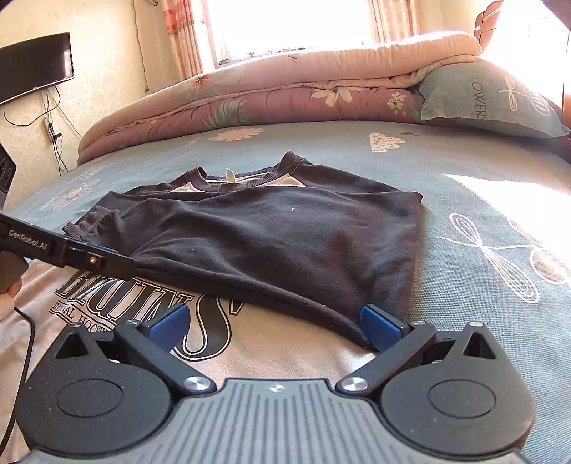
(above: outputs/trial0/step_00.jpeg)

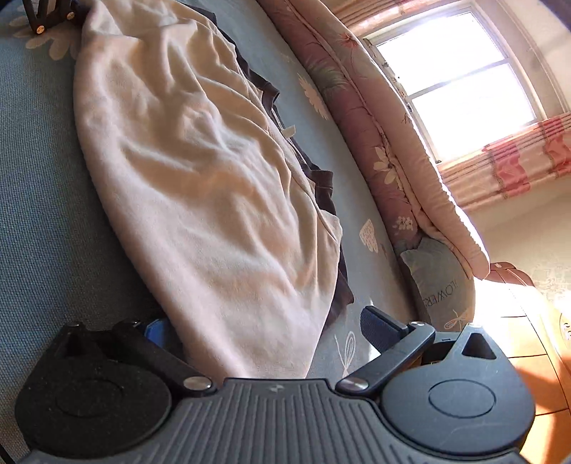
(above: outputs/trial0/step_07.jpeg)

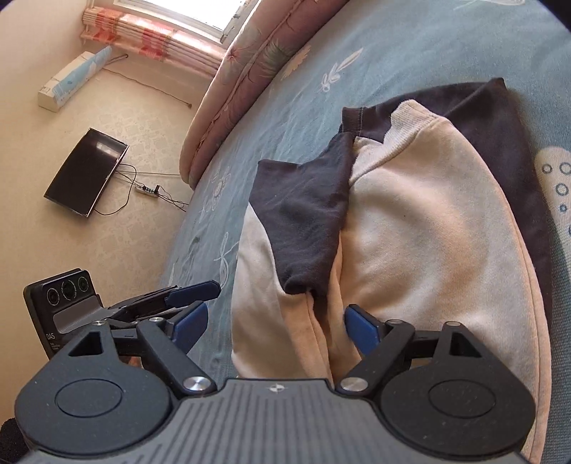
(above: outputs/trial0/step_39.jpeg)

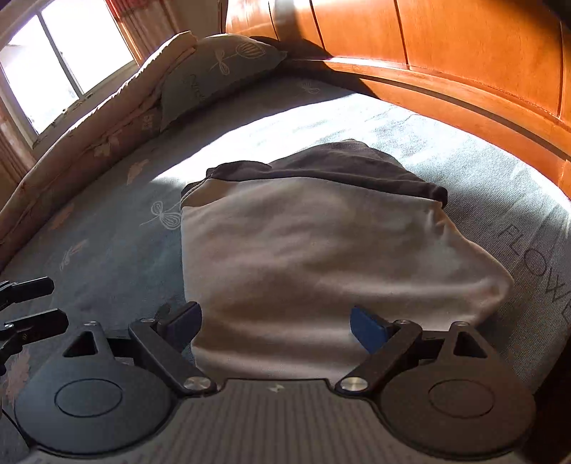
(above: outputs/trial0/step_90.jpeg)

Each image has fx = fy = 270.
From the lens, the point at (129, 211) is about 43.9 cm away.
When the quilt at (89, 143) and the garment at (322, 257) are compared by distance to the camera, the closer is the garment.
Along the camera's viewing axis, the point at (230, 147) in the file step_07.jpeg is 19.9 cm out.
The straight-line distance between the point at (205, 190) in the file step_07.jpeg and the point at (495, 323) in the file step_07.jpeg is 108.8 cm.
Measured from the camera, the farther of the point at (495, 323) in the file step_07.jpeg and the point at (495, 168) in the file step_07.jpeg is the point at (495, 168) in the file step_07.jpeg.
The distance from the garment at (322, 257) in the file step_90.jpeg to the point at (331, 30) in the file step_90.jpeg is 52.1 cm.
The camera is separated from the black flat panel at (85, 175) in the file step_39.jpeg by 157.9 cm.
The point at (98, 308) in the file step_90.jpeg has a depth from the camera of 28.4 cm.
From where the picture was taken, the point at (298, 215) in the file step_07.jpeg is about 25.4 cm away.
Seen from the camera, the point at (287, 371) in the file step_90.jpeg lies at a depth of 14.0 cm.
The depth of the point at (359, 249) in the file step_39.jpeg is 17.8 cm.
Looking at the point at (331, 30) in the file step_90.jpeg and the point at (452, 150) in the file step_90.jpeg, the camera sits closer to the point at (452, 150) in the file step_90.jpeg.
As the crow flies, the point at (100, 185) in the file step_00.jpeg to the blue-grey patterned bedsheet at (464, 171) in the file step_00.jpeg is 73.6 cm.
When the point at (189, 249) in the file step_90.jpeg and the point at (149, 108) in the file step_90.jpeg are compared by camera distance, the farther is the point at (149, 108) in the file step_90.jpeg.
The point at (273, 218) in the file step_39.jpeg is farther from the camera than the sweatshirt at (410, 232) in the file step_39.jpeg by 9.7 cm.
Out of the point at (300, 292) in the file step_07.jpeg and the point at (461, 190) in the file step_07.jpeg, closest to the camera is the point at (300, 292) in the file step_07.jpeg.
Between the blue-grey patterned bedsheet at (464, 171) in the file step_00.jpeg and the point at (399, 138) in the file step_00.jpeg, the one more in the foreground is the blue-grey patterned bedsheet at (464, 171) in the file step_00.jpeg.
